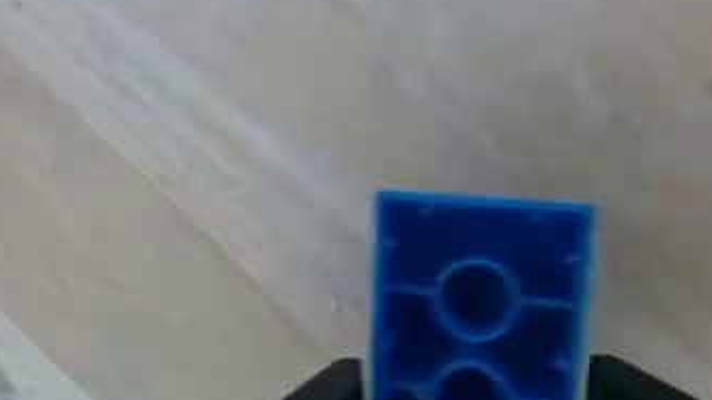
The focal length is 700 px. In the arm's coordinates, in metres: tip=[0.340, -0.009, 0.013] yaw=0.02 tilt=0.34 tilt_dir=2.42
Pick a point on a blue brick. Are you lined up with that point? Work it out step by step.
Blue brick: at (476, 347)
Where the gripper would land: (470, 380)
Error right in the image ≈ 0.002 m
Error up in the image ≈ 0.007 m
Image right, in the arm's axes = (cos(yaw), sin(yaw)) = (cos(0.02), sin(0.02)) = (1.000, 0.020)
Image up, in the arm's axes = (-sin(yaw), cos(yaw)) = (-0.020, 1.000)
Move = error right × image right + error up × image up = 0.002 × (1.000, 0.020) + 0.007 × (-0.020, 1.000) = (0.002, 0.007) m
New position = tip + move = (0.340, -0.009) + (0.002, 0.007) = (0.342, -0.002) m
Distance to move = √(0.002² + 0.007²) = 0.007 m
Lined up (within 0.02 m)? 0.007 < 0.02, so yes
